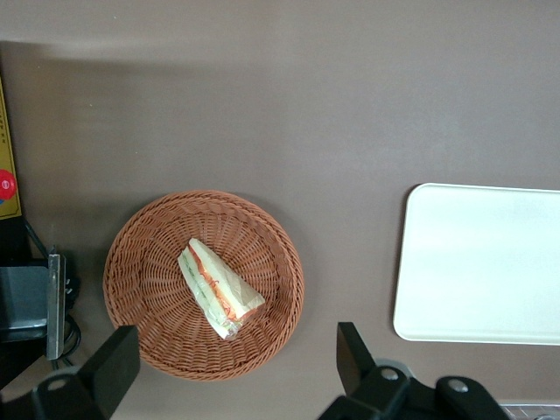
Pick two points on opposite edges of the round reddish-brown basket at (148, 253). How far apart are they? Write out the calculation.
Physical size: about 29.3 cm
Opposite edges: (139, 210), (270, 358)
Apparent size = sqrt((270 - 139)^2 + (358 - 210)^2) = 198 px
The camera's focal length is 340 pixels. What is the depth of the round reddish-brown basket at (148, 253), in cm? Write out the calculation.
Depth = focal length * physical size / apparent size = 340 * 29.3 / 198 = 50.3 cm
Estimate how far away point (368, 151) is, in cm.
53.0
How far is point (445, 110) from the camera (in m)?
0.525
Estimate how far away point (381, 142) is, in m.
0.529
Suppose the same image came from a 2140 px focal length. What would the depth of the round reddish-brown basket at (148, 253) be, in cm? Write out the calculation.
Depth = focal length * physical size / apparent size = 2140 * 29.3 / 198 = 316.7 cm
